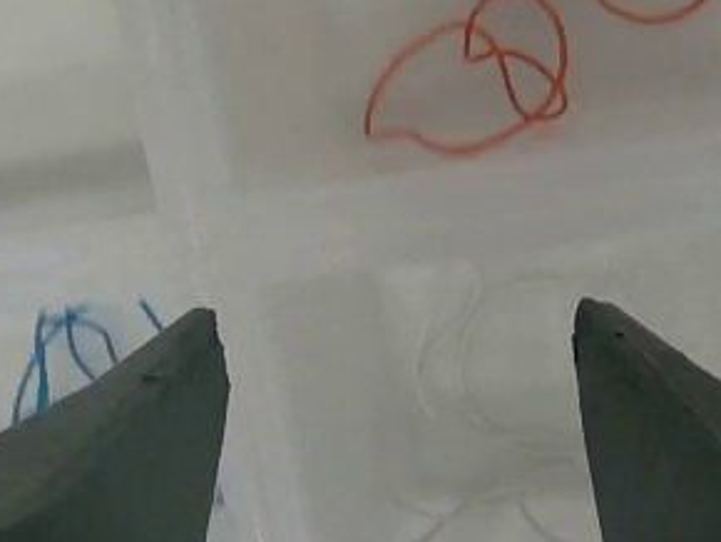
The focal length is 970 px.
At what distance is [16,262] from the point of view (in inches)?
10.39

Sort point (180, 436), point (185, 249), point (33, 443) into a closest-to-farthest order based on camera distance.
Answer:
point (33, 443), point (180, 436), point (185, 249)

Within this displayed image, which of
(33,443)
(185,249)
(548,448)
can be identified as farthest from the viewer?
(548,448)

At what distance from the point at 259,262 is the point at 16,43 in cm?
15.0

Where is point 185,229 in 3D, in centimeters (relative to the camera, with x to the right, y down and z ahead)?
(-4.3, -1.0, 24.3)

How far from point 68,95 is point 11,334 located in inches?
3.75

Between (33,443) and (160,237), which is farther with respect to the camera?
(160,237)

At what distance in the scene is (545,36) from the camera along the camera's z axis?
10.57 inches

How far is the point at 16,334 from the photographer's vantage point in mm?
365

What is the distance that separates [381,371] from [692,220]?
0.433ft

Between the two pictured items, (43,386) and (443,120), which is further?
(43,386)

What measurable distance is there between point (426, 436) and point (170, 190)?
0.416ft

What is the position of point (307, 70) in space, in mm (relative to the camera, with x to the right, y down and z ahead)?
(-15, -58, 279)

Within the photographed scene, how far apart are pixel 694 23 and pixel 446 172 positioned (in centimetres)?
9.1

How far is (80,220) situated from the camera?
260mm

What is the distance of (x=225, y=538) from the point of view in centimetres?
27.8

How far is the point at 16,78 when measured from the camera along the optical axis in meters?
0.334

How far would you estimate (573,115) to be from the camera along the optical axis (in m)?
0.271

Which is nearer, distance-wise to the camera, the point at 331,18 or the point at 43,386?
the point at 331,18

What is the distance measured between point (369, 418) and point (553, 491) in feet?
0.212

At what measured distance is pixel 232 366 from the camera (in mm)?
250

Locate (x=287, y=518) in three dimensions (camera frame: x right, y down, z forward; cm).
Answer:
(-1.9, 6.3, 25.6)

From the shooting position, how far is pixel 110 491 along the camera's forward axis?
0.307ft
